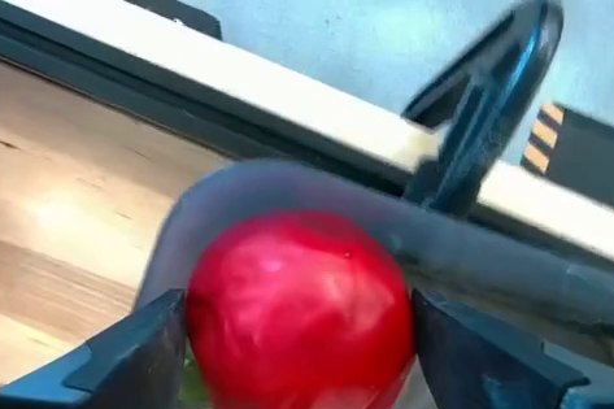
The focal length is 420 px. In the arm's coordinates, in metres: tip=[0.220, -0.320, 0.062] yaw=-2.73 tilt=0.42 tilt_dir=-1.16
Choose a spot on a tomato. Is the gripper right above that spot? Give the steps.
Tomato: at (297, 330)
Going straight down, the gripper lands at: (307, 307)
Error right in the picture ≈ -0.004 m
Error up in the picture ≈ -0.002 m
Picture right, in the arm's axes = (cos(yaw), sin(yaw)) = (cos(-2.73), sin(-2.73)) = (-0.916, -0.400)
Picture up, in the arm's axes = (-sin(yaw), cos(yaw)) = (0.400, -0.916)
Move = error right × picture right + error up × picture up = -0.004 × (-0.916, -0.400) + (-0.002) × (0.400, -0.916) = (0.003, 0.003) m
Target = tip + move = (0.220, -0.320) + (0.003, 0.003) = (0.223, -0.317) m
Length of the move = √(0.003² + 0.003²) = 0.004 m
Lined up (within 0.02 m)? 0.004 < 0.02, so yes
